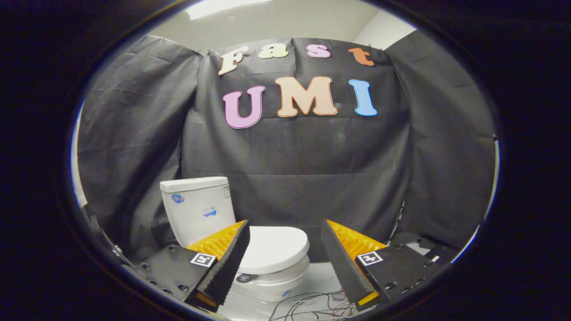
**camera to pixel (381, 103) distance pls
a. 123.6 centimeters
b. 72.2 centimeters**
b.

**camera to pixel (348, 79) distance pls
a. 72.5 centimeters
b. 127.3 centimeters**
a.

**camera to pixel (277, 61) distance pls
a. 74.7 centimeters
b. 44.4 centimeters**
a.

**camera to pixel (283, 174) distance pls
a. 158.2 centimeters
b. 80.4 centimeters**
b.

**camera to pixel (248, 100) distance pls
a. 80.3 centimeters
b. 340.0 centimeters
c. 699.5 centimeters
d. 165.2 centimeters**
a.

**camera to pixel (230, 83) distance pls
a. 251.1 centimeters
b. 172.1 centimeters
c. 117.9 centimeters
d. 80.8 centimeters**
d.

